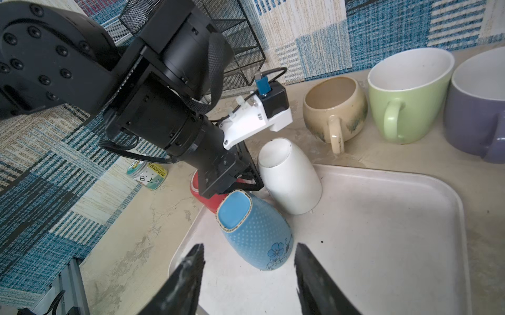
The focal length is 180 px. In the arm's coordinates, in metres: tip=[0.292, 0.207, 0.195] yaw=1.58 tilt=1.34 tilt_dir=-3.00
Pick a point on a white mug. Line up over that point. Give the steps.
White mug: pixel (289, 177)
Spot straight below the gripper: below the image
Error right in the image: about 0.007 m
Error up in the image: about 0.127 m
Image right, in the arm's axes = (cos(yaw), sin(yaw)) = (cos(1.58), sin(1.58)) = (-0.009, 1.000)
Image up, in the arm's axes = (-sin(yaw), cos(yaw)) = (-1.000, -0.009)
Move = error right * image right + error up * image up = 0.007 * (-0.009, 1.000) + 0.127 * (-1.000, -0.009) = (-0.127, 0.006) m
Goal = tip + move = (0.292, 0.207) + (-0.127, 0.006) = (0.165, 0.213) m
Distance to move = sqrt((-0.127)^2 + 0.006^2) = 0.127 m
Lined up already (within 0.02 m)? 0.127 >= 0.02, so no
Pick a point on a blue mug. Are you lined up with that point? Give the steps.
Blue mug: pixel (256, 234)
Spot straight below the gripper: below the image
Error right in the image: about -0.045 m
Error up in the image: about 0.064 m
Image right, in the arm's axes = (cos(yaw), sin(yaw)) = (cos(1.58), sin(1.58)) = (-0.009, 1.000)
Image up, in the arm's axes = (-sin(yaw), cos(yaw)) = (-1.000, -0.009)
Move = error right * image right + error up * image up = -0.045 * (-0.009, 1.000) + 0.064 * (-1.000, -0.009) = (-0.064, -0.046) m
Goal = tip + move = (0.292, 0.207) + (-0.064, -0.046) = (0.228, 0.161) m
Distance to move = sqrt((-0.064)^2 + (-0.046)^2) = 0.079 m
Lined up (within 0.02 m)? 0.079 >= 0.02, so no
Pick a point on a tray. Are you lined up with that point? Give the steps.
Tray: pixel (382, 218)
Spot straight below the gripper: below the image
Error right in the image: about 0.099 m
Error up in the image: about 0.085 m
Image right, in the arm's axes = (cos(yaw), sin(yaw)) = (cos(1.58), sin(1.58)) = (-0.009, 1.000)
Image up, in the arm's axes = (-sin(yaw), cos(yaw)) = (-1.000, -0.009)
Move = error right * image right + error up * image up = 0.099 * (-0.009, 1.000) + 0.085 * (-1.000, -0.009) = (-0.086, 0.098) m
Goal = tip + move = (0.292, 0.207) + (-0.086, 0.098) = (0.206, 0.305) m
Distance to move = sqrt((-0.086)^2 + 0.098^2) = 0.130 m
Lined up (within 0.02 m)? 0.130 >= 0.02, so no
